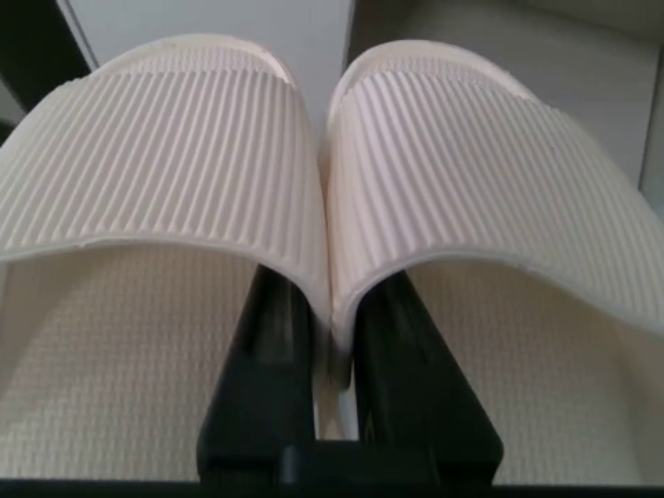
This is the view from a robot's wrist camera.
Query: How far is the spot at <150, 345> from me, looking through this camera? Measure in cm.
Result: about 14.3 cm
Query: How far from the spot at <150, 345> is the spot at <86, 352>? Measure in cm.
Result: about 2.0 cm
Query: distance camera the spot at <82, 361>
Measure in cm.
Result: about 13.7 cm
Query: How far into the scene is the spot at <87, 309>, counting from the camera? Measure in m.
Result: about 0.146 m
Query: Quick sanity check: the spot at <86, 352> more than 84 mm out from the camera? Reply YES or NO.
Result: YES
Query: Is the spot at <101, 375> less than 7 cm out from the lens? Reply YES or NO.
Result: NO
